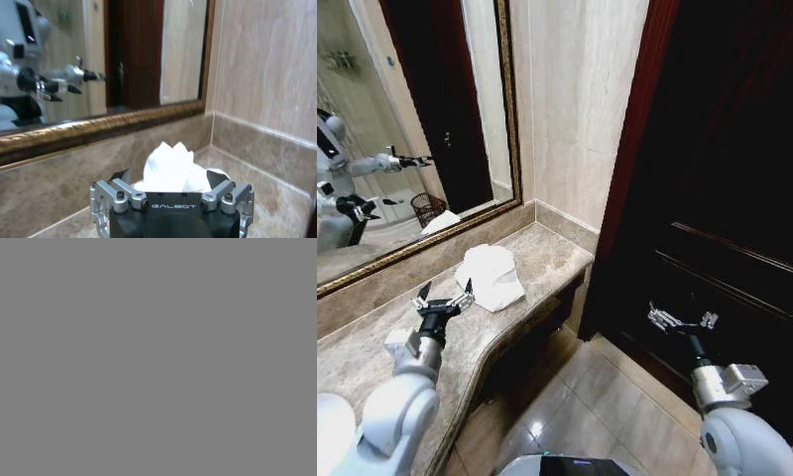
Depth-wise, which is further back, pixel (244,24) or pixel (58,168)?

pixel (244,24)

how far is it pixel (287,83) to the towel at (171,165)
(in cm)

45.0 cm

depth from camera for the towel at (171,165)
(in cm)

35.9 cm

